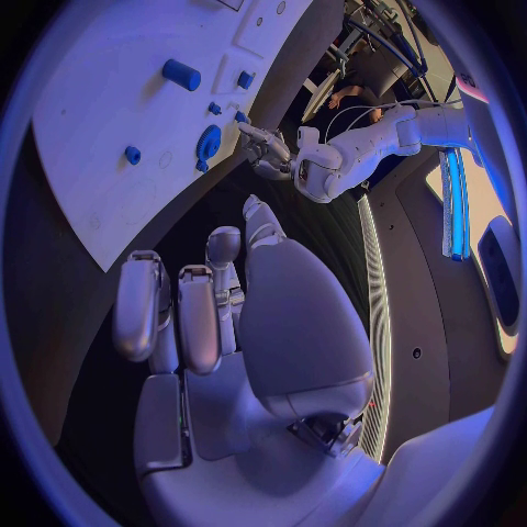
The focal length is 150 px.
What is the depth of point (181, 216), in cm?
35.2
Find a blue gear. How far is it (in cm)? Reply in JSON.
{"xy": [209, 143], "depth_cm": 22.4}
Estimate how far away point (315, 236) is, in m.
1.141
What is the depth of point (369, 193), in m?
2.427
